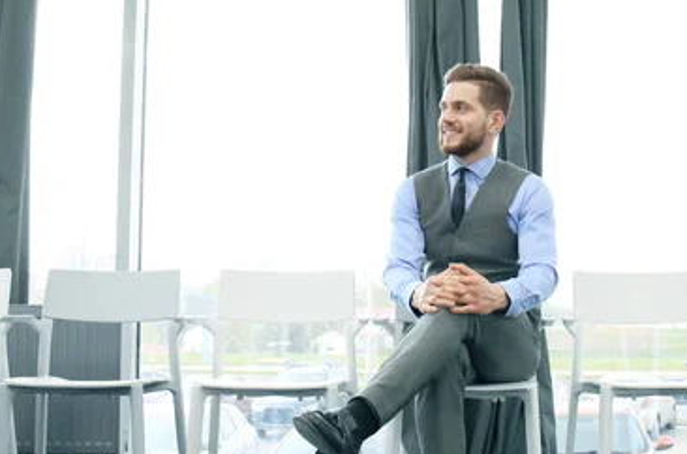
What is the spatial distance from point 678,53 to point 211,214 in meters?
1.89

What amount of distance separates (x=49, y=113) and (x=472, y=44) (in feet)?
5.37

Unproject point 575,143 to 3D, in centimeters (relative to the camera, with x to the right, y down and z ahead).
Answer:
(87, -31, 338)

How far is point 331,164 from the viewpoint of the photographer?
3.46 metres

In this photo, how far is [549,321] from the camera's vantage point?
2762mm

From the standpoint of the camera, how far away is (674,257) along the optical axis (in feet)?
11.0

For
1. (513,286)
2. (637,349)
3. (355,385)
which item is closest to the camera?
(513,286)

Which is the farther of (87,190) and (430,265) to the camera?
(87,190)

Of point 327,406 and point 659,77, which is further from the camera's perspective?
point 659,77

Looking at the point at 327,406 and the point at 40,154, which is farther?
the point at 40,154

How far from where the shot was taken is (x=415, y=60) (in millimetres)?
3216

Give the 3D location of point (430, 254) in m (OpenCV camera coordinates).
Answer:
(0.25, 0.08, 2.55)

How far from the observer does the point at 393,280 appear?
249 centimetres

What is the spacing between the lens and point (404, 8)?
11.2 ft

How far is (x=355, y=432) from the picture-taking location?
1.93 metres

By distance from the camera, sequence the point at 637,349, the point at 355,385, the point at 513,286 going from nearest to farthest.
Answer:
the point at 513,286
the point at 355,385
the point at 637,349

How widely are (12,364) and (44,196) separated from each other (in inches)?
26.4

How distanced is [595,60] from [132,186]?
1819 mm

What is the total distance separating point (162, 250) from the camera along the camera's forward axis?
3.51 meters

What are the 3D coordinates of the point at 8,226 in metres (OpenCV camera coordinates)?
(-1.20, 0.00, 3.30)

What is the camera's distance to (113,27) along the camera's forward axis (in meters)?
3.58

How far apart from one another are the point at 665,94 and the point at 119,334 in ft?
7.24

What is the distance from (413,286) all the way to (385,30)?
56.3 inches
